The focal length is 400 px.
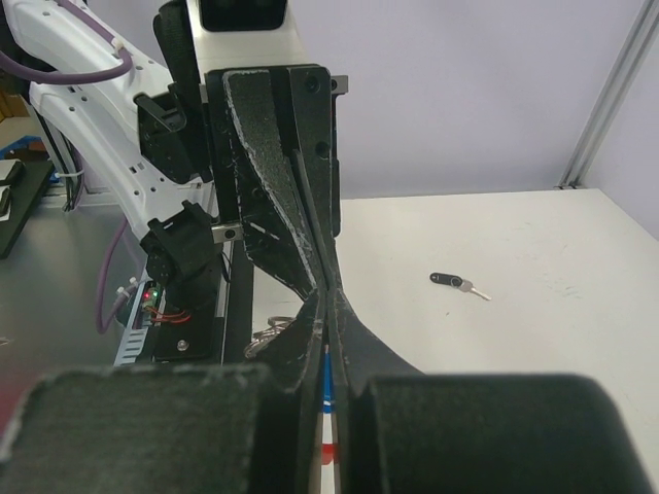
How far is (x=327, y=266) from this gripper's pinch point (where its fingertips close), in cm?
3.1

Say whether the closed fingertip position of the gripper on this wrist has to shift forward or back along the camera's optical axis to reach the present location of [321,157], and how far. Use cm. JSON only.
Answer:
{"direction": "forward", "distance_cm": 4.7}

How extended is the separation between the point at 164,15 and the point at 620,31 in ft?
2.644

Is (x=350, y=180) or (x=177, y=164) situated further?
(x=350, y=180)

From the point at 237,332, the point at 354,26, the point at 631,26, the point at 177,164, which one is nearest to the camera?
the point at 177,164

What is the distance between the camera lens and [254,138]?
0.192 m

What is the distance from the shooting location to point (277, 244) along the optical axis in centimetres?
21.6

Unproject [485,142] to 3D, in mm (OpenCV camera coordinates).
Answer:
(315, -224, 814)

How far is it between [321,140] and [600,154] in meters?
0.833

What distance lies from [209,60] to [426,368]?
1.382 feet

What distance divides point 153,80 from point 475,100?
0.606 meters

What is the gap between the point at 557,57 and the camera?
0.713 metres

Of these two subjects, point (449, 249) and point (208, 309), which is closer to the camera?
point (208, 309)

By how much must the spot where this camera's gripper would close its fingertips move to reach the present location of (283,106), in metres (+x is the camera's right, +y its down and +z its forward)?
(-0.021, -0.088, 0.044)

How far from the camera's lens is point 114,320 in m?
0.539

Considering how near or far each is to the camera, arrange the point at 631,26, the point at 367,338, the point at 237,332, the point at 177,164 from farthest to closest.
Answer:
the point at 631,26 → the point at 237,332 → the point at 177,164 → the point at 367,338

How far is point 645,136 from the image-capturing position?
0.708m

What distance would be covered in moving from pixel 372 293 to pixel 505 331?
18.7 cm

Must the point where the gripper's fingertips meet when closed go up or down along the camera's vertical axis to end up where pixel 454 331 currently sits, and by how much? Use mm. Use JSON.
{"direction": "down", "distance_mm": 90}

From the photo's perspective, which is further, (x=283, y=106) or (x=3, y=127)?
(x=3, y=127)

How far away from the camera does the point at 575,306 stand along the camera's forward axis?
0.579 m

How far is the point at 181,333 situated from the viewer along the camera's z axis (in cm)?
51.0

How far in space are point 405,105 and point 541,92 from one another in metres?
0.262

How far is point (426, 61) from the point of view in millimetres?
695

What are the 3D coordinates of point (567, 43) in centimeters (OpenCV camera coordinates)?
(41.7, -36.7, 69.9)

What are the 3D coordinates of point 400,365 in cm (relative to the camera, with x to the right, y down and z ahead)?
(1.4, 2.3, 8.0)

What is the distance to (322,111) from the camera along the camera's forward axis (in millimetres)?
199
